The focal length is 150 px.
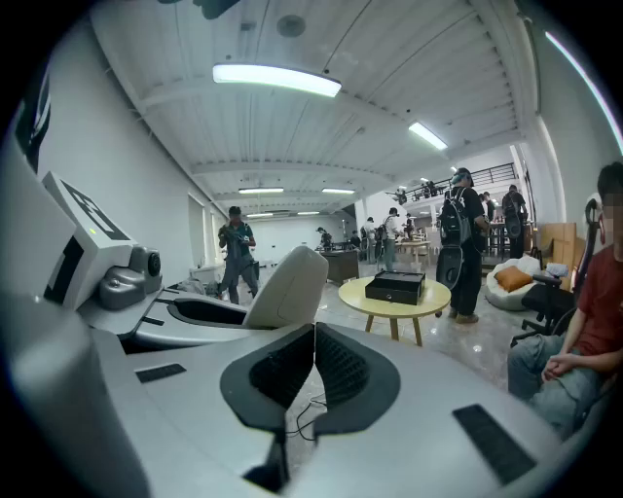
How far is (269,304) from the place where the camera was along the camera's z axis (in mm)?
124

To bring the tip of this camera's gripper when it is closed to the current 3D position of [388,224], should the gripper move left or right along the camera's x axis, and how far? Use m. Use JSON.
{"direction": "right", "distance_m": 1.776}

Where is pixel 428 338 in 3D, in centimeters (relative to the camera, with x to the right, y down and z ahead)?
(116.7, 87.5, 116.1)

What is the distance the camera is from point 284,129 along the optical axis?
2.033 meters

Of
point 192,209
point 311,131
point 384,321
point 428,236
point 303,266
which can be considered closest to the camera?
point 303,266

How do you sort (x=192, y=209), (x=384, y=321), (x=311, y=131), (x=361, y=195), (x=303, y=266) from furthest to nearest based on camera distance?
1. (x=361, y=195)
2. (x=192, y=209)
3. (x=311, y=131)
4. (x=384, y=321)
5. (x=303, y=266)

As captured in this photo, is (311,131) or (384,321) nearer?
(384,321)

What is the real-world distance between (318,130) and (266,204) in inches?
139.39

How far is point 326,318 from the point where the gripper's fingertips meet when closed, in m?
2.106

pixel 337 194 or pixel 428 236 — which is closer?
pixel 428 236

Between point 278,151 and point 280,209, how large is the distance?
2768 mm

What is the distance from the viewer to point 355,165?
354.6cm

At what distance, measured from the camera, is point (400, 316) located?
19.62 inches

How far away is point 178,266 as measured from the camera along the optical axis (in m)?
2.097

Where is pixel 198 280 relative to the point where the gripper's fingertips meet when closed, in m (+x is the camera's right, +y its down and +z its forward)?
(-1.924, 0.391, 1.936)

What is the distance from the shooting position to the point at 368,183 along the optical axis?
471.1 cm

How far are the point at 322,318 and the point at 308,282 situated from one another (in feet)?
6.882

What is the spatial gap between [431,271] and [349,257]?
2.081 metres

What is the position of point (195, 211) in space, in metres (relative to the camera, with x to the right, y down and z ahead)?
(-3.258, -1.152, 3.280)

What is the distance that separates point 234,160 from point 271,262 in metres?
3.598

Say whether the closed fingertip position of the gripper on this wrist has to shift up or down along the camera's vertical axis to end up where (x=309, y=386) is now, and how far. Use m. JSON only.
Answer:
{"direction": "down", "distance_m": 1.018}

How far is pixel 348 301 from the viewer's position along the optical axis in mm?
709

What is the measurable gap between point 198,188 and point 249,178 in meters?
1.522

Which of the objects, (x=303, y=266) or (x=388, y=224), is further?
(x=388, y=224)

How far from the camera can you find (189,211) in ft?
9.522

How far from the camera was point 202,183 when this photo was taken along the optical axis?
304.5 cm

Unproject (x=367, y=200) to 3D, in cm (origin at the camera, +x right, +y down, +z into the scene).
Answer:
(192.9, -194.9, 506.8)
